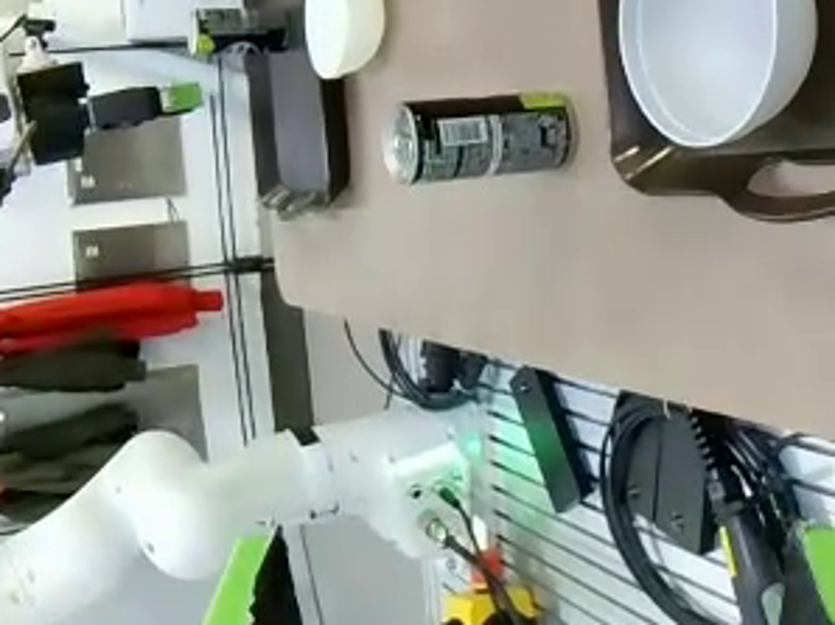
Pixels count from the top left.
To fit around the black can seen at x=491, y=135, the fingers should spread 4.8 centimetres.
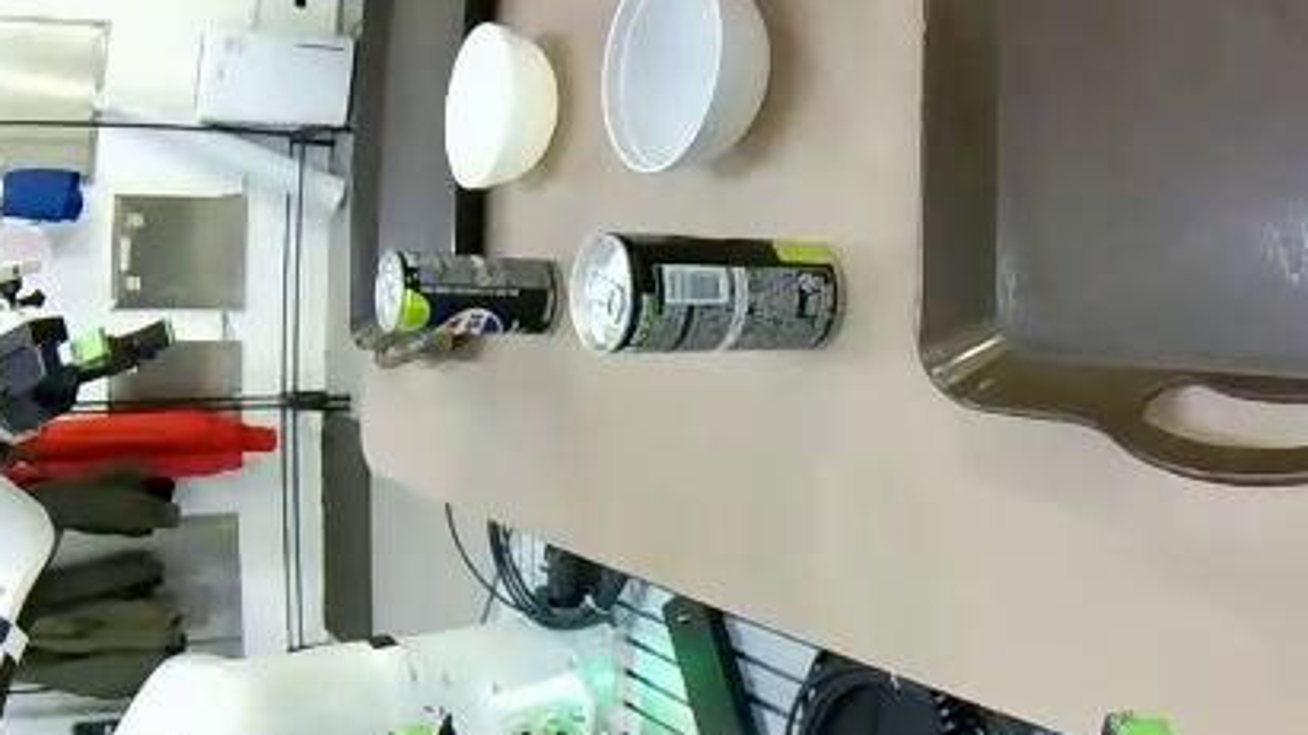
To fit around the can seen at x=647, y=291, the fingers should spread 4.7 centimetres.
